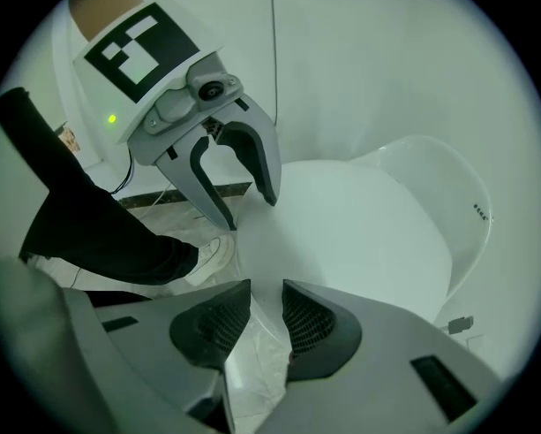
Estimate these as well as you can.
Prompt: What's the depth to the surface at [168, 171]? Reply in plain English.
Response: About 8.6 centimetres.

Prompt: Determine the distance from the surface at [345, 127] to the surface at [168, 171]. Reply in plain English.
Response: 81.2 centimetres or so.

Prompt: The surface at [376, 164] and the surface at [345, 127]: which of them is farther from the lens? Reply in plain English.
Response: The surface at [345, 127] is further.

